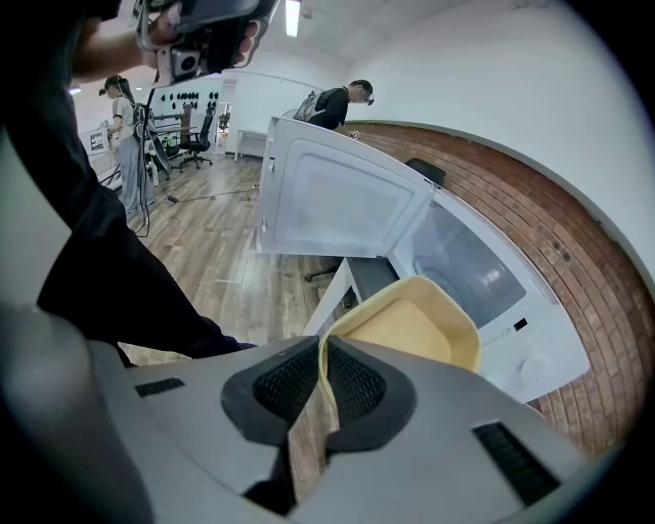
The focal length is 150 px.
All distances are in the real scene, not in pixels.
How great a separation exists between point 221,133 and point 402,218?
4850 millimetres

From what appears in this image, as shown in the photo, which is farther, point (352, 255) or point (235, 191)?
point (235, 191)

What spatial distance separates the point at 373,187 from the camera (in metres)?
0.30

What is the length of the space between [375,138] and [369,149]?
1967mm

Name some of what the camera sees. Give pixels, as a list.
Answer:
- container (415, 320)
- microwave (481, 288)

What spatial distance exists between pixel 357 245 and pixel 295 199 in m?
0.20

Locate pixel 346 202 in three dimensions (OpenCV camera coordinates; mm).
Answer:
(40, -124, 315)

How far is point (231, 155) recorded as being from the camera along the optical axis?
3070 millimetres

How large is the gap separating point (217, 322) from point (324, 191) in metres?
0.93

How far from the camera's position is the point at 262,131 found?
9.037 feet

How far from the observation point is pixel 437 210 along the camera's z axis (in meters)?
0.35

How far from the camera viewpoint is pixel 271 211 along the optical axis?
298 millimetres

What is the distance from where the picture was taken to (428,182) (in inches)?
11.34

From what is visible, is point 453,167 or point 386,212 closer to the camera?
point 386,212

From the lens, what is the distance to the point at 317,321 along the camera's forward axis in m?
0.73

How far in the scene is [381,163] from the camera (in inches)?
10.18

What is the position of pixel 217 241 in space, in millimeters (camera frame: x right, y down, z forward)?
(-958, -165, 1166)

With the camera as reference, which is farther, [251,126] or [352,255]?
[251,126]
